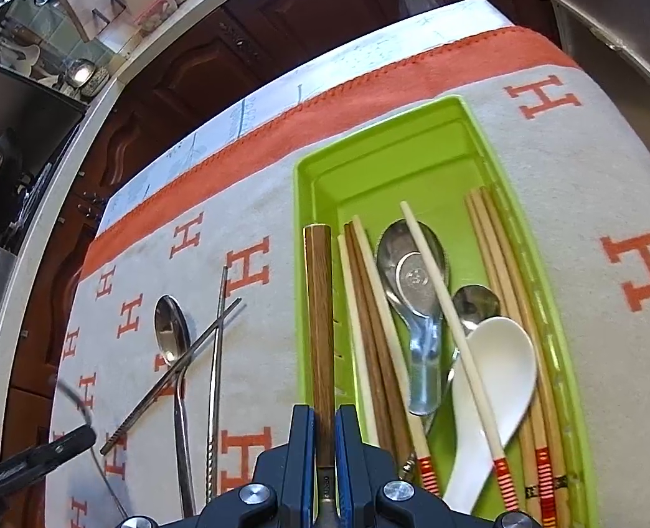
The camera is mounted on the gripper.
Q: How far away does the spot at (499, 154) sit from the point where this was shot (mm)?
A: ~228 millimeters
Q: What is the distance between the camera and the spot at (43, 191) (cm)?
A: ~65.6 centimeters
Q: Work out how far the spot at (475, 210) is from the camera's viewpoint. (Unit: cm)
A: ~21.2 centimeters
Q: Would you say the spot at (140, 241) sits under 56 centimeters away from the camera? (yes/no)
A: yes
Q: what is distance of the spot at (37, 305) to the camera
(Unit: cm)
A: ~52.7 centimeters
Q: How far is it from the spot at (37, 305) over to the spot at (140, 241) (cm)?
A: ~29.7 centimeters
